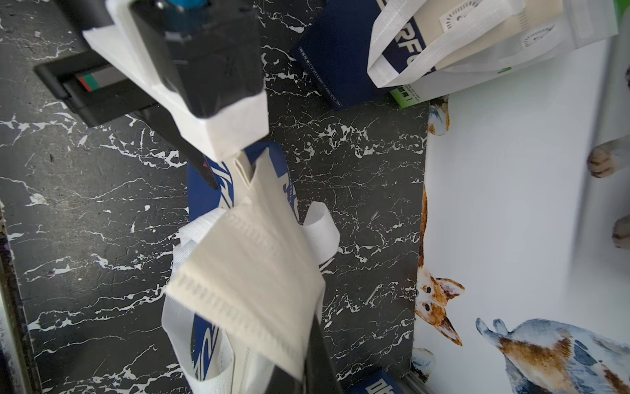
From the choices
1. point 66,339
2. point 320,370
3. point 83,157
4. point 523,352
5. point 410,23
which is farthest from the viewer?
point 523,352

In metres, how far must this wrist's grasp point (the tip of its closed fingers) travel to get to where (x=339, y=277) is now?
0.382

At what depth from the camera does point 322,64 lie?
0.315 m

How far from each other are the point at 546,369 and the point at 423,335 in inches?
9.69

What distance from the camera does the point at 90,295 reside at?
28.7 centimetres

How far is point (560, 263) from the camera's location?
365 mm

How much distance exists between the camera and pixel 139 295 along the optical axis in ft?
1.021

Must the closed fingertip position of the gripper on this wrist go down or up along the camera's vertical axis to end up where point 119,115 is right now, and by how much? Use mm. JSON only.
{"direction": "up", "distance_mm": 94}

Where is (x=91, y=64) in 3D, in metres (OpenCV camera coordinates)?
(-0.111, -0.066, 0.114)

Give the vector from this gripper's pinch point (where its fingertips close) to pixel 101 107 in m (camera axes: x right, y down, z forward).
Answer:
(-0.107, -0.096, 0.019)

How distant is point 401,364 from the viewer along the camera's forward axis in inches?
23.51

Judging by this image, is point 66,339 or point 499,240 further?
point 499,240

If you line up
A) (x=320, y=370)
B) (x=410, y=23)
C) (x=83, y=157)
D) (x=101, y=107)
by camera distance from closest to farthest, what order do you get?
1. (x=320, y=370)
2. (x=101, y=107)
3. (x=410, y=23)
4. (x=83, y=157)

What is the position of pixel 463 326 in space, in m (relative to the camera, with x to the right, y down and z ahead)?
(0.366, 0.274, 0.511)

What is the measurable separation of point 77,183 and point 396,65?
393 millimetres

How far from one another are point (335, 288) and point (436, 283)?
0.290 meters

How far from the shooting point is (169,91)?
78 mm

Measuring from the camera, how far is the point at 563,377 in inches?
14.73

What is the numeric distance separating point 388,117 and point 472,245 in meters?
0.318

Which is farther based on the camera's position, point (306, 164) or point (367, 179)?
point (367, 179)

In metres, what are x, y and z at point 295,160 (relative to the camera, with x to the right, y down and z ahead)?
(-0.018, -0.062, 0.378)

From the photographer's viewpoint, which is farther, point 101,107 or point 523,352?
point 523,352

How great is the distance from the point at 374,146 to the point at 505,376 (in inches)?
20.06

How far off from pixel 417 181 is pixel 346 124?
0.236 metres

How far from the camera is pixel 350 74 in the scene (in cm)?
29.7

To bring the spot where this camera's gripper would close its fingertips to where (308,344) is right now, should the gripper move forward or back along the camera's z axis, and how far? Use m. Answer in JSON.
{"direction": "back", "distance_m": 0.021}

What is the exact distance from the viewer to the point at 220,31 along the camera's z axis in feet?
0.238
